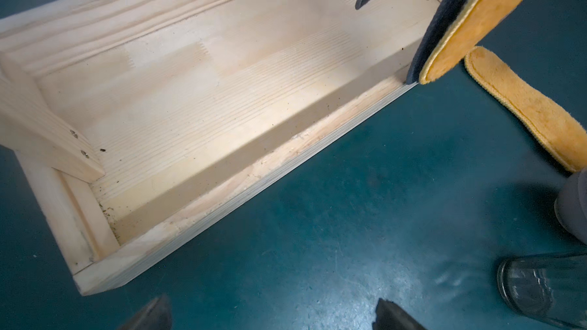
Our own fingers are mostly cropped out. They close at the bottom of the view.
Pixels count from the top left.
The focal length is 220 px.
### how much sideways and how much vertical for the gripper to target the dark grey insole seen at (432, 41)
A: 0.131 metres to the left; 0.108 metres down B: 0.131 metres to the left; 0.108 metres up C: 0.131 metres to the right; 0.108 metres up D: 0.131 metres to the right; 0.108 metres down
C

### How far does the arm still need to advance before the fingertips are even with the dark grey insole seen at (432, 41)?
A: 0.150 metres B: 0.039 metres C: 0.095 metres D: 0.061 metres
A

